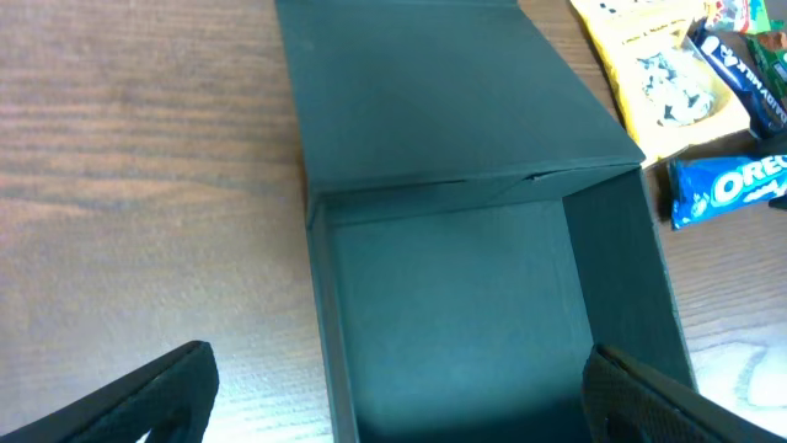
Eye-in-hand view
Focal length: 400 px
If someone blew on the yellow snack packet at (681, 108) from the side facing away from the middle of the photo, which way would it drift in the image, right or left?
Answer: left
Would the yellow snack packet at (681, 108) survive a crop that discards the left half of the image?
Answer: yes
